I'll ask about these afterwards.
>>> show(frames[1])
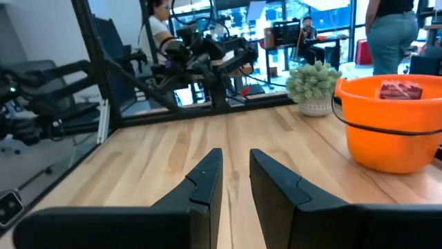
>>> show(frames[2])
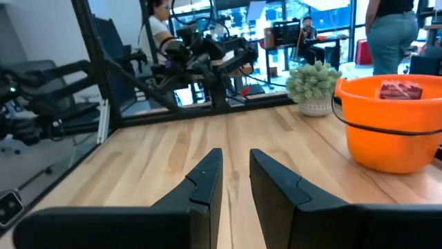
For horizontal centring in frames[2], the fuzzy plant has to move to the left.
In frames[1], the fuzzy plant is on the right.
